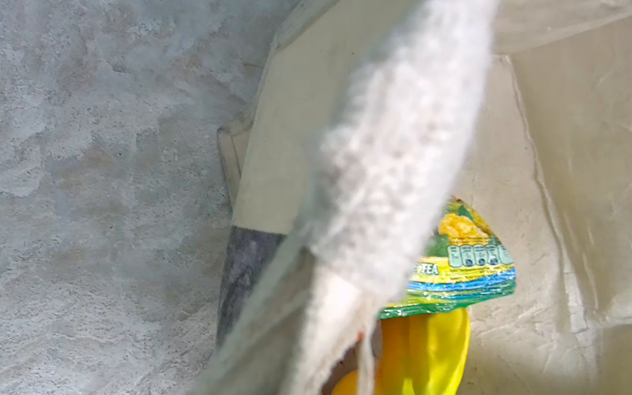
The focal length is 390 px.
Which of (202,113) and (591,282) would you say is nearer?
(591,282)

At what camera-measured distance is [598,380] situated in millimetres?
275

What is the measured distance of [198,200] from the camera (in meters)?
0.310

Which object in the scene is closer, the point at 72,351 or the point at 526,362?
the point at 72,351

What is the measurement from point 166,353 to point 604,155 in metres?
0.306

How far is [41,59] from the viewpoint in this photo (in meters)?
0.302

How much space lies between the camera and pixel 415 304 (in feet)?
0.730

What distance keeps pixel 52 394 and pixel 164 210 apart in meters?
0.147

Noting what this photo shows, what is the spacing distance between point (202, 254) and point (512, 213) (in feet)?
0.751

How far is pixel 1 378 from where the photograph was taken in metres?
0.211

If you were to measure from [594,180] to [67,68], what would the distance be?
38.9 centimetres

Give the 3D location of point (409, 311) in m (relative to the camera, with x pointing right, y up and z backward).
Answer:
(0.050, -0.061, -0.225)

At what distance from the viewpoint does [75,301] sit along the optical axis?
0.806 feet

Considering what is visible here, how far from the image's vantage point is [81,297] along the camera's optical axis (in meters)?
0.248

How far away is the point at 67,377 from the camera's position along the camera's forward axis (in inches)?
8.90

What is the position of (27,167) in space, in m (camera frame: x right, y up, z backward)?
(-0.220, 0.022, -0.266)

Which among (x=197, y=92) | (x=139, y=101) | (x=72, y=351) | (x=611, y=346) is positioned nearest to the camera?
(x=72, y=351)
